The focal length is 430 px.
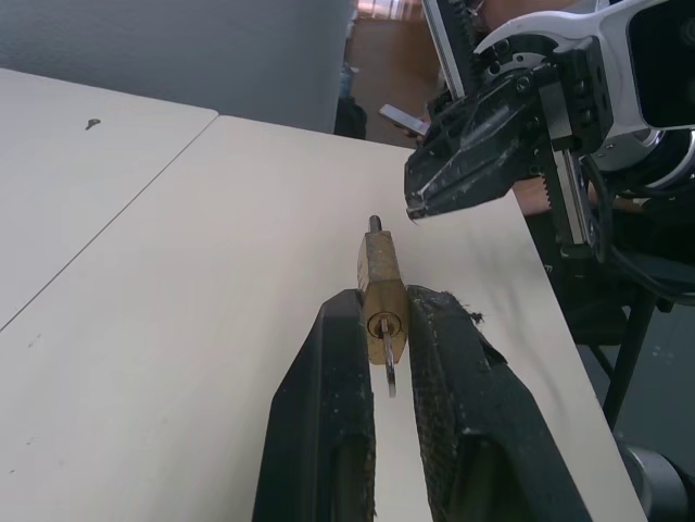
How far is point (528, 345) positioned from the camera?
0.32 meters

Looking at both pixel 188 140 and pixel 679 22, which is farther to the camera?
pixel 188 140

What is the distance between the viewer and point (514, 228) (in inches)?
17.92

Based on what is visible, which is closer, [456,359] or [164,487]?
[456,359]

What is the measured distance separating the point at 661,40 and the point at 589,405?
235mm

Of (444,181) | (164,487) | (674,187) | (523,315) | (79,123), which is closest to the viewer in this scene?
(444,181)

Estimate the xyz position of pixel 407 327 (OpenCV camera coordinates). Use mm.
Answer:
(14, 15, 97)

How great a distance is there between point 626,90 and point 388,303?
12.5 centimetres

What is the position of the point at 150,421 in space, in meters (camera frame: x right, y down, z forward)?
(-0.105, 0.085, 0.228)

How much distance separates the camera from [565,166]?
0.16 metres

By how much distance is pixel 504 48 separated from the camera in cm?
16.2

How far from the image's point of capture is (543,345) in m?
0.33

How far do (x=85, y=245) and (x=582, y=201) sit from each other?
0.34 metres

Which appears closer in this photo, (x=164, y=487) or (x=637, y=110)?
(x=637, y=110)

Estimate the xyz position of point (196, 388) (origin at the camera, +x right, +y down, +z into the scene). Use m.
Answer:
(-0.088, 0.073, 0.247)

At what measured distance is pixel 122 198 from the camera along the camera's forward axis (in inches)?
15.21

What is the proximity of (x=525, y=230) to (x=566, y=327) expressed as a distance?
144 mm

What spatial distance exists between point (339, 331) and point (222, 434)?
18.4cm

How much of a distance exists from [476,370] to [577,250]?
139 millimetres

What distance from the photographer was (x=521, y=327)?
337 mm

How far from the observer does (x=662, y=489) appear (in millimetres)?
337

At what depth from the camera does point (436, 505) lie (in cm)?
7.0

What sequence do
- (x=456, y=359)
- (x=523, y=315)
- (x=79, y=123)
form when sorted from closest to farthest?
(x=456, y=359), (x=523, y=315), (x=79, y=123)
